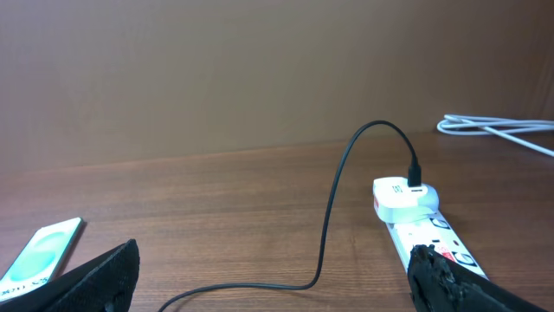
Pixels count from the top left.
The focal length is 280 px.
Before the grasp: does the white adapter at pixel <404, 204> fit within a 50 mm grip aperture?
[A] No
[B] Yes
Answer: A
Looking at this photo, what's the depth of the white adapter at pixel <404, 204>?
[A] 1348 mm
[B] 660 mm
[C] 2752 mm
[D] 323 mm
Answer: D
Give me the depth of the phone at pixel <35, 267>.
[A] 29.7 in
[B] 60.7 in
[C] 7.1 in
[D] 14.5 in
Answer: D
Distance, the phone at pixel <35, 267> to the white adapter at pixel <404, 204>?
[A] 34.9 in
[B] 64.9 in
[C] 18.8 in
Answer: C
